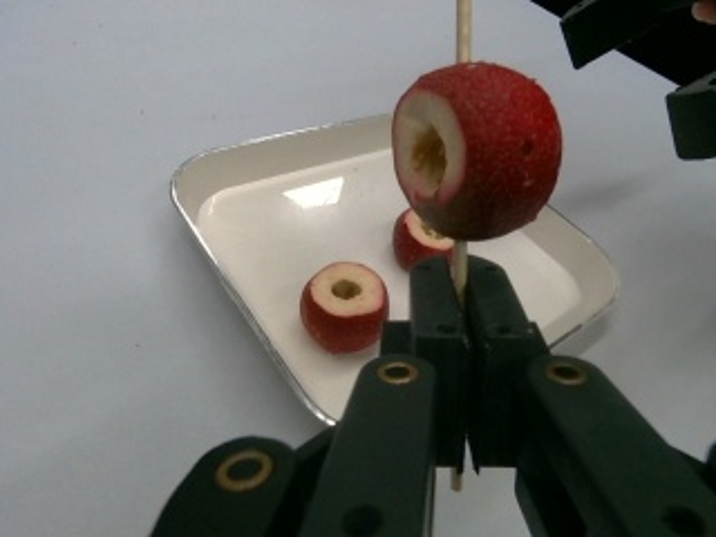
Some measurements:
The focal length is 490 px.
Distance from camera to the surface at (383, 267): does it exceed 400 mm? Reply YES or NO.
NO
Give me the range from the camera to the surface at (162, 298). Use millimetres. Reply in plain English.
In camera coordinates, the surface at (162, 298) has a depth of 180 mm.
Tell me the distance between the surface at (388, 215) and the surface at (345, 148). Use millimetres. Reply in plain English.
The estimated distance from the surface at (345, 148) to the surface at (388, 215) is 48 mm.
Checking: how far is the surface at (345, 148) from my camera right now? Use millimetres. Reply in plain English.
In this image, the depth of the surface at (345, 148) is roughly 251 mm.
Which of the surface at (209, 417) and the surface at (388, 215) is the camera farther from? Reply in plain English.
Of the surface at (209, 417) and the surface at (388, 215), the one farther from the camera is the surface at (388, 215).
Guess how far the surface at (464, 211) is from the lens. Use millimetres. Reply in plain English.
From where the picture was taken, the surface at (464, 211) is about 70 mm away.
How far away does the surface at (54, 441) sit from the point where this was shot? Use millimetres. Reply in plain English.
The surface at (54, 441) has a depth from the camera of 142 mm.
Can you estimate how far the surface at (209, 417) is from the surface at (54, 441)? Use millimetres. Reply in plain English.
distance from the surface at (54, 441) to the surface at (209, 417) is roughly 40 mm
